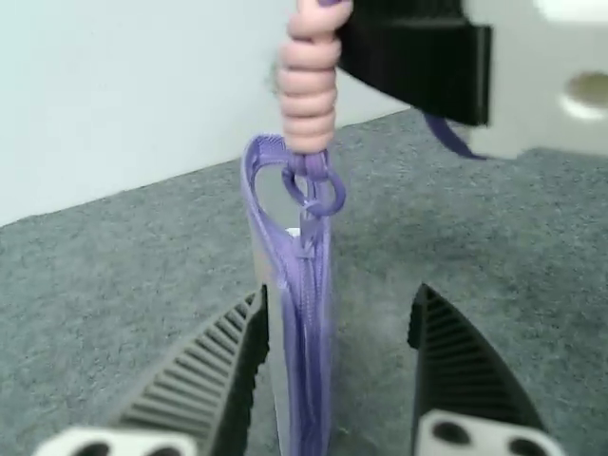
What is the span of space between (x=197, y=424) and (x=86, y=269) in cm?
41.2

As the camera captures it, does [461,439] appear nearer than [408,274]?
Yes

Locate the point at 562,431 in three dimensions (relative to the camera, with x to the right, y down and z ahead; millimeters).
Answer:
(195, 152, 320)

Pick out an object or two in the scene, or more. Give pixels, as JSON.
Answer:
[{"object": "zipper", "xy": [309, 332]}]

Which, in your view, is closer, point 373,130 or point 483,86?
point 483,86

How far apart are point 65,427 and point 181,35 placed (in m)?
0.38

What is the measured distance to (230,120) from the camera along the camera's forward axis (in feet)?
1.75

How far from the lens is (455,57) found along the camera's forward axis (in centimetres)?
8.7

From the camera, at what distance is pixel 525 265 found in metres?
0.43

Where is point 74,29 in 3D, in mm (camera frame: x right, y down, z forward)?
(-215, -187, 406)

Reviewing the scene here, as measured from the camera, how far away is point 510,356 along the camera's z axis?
365 millimetres

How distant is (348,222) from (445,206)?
118mm

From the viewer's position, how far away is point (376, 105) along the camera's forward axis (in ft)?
2.06

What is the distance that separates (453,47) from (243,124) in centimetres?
48.1

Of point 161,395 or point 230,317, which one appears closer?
point 161,395

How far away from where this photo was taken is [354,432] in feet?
1.06

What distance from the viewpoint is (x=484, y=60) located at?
3.24 inches

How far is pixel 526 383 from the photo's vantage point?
1.143ft
